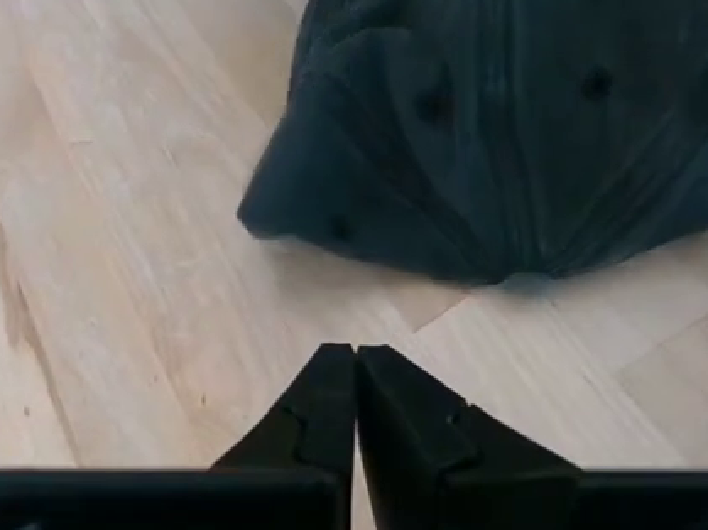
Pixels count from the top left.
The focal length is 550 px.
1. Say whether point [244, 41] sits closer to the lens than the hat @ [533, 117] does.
no
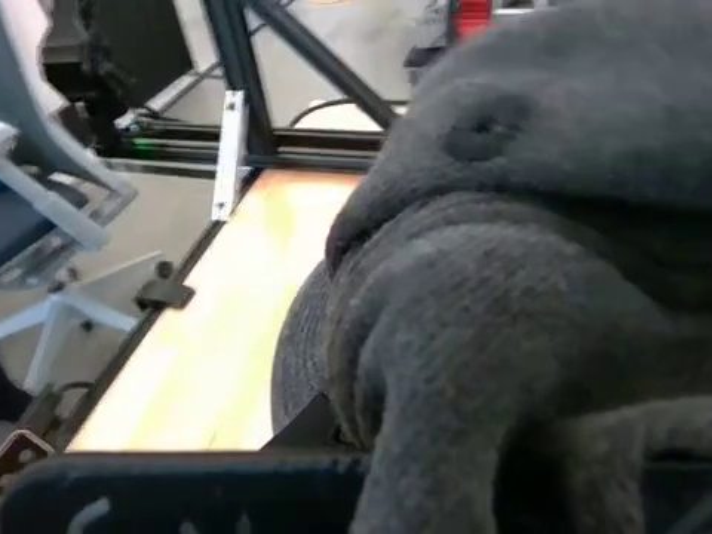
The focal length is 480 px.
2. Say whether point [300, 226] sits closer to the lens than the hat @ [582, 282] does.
no
